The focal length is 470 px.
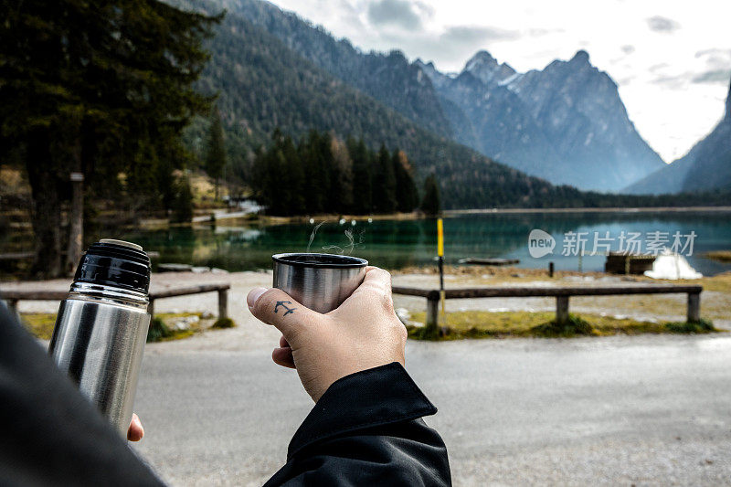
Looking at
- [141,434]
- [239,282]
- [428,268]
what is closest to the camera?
[141,434]

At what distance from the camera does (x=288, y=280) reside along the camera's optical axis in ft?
3.94

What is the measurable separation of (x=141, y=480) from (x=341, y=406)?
42cm

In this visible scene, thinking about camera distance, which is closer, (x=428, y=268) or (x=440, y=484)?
(x=440, y=484)

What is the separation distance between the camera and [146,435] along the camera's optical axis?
4.12 m

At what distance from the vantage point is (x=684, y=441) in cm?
403

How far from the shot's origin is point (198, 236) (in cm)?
4516

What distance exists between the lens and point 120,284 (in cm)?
82

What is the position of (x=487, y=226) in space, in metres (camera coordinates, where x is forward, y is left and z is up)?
(73.06, -19.12, 2.72)

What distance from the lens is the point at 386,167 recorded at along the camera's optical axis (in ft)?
240

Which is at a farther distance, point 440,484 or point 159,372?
point 159,372

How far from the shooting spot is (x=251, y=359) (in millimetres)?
6418

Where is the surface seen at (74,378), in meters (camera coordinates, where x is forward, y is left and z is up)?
(0.77, 0.48, -0.22)

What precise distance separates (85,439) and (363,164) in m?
70.4

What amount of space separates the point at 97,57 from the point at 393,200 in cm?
5906

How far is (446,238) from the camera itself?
49.4m

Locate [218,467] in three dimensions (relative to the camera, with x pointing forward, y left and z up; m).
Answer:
(3.59, 1.13, -1.72)

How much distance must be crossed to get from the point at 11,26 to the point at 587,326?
16.2 m

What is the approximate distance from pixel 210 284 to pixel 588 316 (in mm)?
7599

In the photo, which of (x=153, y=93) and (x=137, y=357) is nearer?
(x=137, y=357)

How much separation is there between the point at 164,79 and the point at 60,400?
1639 centimetres

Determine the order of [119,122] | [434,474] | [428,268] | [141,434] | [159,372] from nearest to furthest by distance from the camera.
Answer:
[434,474], [141,434], [159,372], [119,122], [428,268]

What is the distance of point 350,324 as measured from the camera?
104 centimetres
